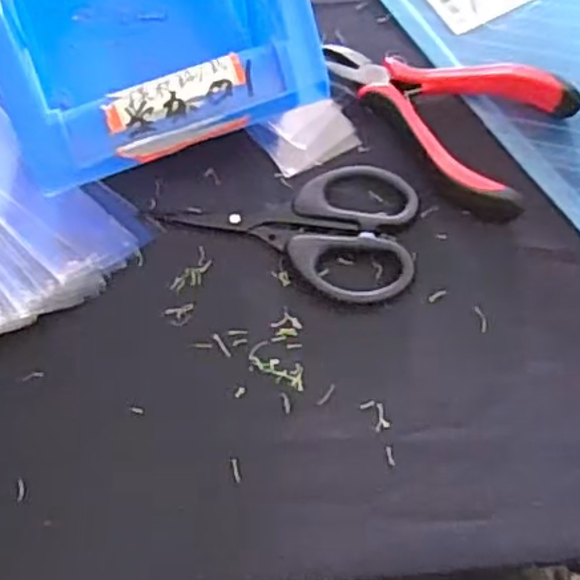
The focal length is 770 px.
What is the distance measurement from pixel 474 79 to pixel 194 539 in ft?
0.740

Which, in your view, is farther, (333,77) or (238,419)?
(333,77)

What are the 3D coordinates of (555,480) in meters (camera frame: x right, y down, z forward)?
(0.096, 0.069, 0.290)

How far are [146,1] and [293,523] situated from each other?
25.6cm

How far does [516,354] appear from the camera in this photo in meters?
0.307

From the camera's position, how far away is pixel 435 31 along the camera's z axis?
0.370 metres

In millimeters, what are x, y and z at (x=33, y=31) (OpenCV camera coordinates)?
(-125, -126, 368)

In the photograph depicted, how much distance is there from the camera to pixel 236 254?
322 millimetres

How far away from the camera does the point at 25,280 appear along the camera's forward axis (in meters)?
0.301

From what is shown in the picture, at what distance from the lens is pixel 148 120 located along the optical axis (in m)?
0.304

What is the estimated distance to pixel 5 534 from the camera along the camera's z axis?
27.9 centimetres

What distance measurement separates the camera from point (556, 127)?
0.350 metres

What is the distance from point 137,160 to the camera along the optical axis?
1.011 feet

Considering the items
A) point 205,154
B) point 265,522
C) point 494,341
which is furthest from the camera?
point 205,154

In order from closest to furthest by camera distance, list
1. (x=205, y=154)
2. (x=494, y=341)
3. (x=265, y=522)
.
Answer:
(x=265, y=522) < (x=494, y=341) < (x=205, y=154)

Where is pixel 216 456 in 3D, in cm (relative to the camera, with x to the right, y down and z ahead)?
(-2.8, 6.2, 28.9)

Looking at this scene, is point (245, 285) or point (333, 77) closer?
point (245, 285)

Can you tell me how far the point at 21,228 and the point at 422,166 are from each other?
172 millimetres

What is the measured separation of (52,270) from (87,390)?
1.93 inches

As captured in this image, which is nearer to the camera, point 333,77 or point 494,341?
point 494,341

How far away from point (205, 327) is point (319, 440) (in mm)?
63

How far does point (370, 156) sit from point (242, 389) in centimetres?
11.9

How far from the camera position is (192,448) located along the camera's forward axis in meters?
0.291
